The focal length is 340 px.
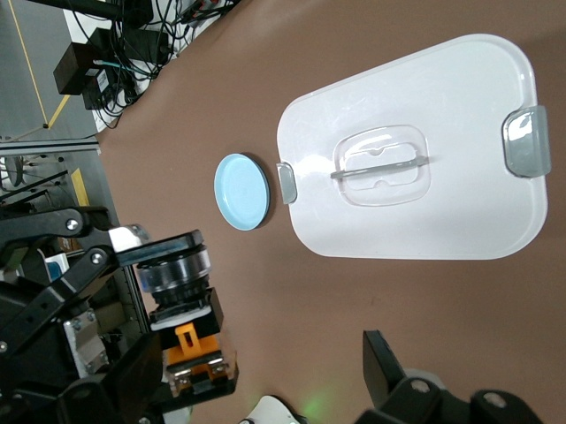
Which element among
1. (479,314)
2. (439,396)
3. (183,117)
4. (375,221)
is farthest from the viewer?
(183,117)

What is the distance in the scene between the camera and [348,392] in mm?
742

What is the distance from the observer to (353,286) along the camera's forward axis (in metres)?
0.674

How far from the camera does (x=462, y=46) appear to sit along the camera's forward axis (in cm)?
34.0

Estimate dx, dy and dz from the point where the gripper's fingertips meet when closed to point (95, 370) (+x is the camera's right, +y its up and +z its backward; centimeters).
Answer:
(-8.4, -1.9, -0.5)

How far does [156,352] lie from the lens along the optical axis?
14.3 cm

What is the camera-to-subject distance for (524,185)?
331 millimetres

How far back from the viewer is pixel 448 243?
1.281 ft

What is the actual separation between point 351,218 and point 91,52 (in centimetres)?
102.9

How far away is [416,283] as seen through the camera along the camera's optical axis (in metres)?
0.588

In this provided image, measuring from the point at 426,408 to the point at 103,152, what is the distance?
56.41 inches

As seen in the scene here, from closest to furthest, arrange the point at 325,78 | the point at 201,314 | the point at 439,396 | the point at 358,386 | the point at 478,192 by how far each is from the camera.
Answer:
1. the point at 439,396
2. the point at 201,314
3. the point at 478,192
4. the point at 325,78
5. the point at 358,386

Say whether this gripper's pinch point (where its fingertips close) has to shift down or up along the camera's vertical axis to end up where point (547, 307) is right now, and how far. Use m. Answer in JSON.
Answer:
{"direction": "down", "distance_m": 0.072}

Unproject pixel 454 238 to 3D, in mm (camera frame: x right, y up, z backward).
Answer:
(191, -28, -386)

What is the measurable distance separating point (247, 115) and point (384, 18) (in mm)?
346

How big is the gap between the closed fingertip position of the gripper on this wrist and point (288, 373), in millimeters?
774

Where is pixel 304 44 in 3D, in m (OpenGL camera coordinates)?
(0.036, 0.314, -0.633)

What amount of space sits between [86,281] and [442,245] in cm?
36.4

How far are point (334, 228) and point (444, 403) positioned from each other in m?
0.393

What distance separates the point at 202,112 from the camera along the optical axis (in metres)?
0.863

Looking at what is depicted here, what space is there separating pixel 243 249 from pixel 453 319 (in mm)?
499

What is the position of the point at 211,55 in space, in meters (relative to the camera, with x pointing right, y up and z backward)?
(-0.172, 0.372, -0.799)

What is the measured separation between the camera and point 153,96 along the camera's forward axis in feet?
3.256

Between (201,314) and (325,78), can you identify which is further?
(325,78)

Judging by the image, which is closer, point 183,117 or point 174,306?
point 174,306

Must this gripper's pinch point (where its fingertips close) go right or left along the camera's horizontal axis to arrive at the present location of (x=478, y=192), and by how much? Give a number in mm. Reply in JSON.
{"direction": "right", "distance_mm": 215}

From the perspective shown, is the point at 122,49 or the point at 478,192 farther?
the point at 122,49
